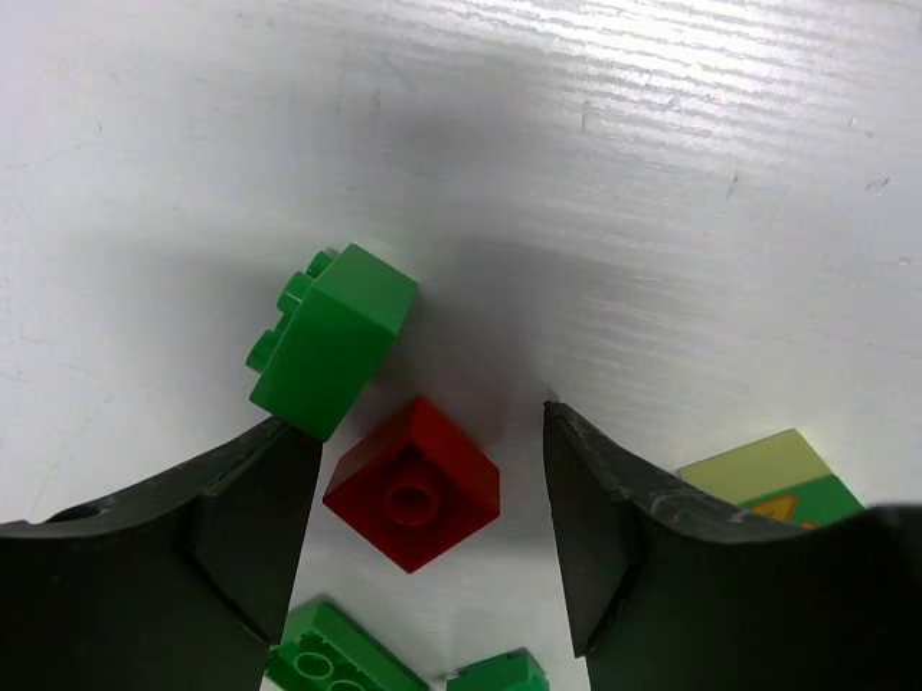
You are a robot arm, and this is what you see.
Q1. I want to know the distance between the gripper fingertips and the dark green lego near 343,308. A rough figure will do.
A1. 5 centimetres

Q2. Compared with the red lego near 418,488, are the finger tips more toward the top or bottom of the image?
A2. top

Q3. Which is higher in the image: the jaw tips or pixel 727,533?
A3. the jaw tips

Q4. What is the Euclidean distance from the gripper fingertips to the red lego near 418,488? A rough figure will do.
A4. 2 centimetres

